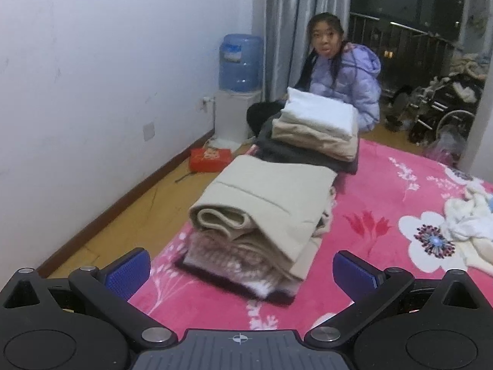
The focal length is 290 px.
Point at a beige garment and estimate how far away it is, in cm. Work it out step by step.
Pixel: (294, 134)
Opposite edges: (277, 140), (358, 139)
Size in pixels = √((358 − 277)² + (140 − 139)²) = 81 px
Real size ≈ 21.6 cm
Depth = focal length × real size / size in pixels = 290 × 21.6 / 81 = 77.3 cm
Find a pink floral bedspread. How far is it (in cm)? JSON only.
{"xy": [397, 193], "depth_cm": 75.9}
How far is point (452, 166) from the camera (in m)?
1.73
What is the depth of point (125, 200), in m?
1.33
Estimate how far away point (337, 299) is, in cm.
47.3
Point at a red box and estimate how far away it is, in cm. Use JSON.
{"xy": [209, 160], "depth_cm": 160.1}
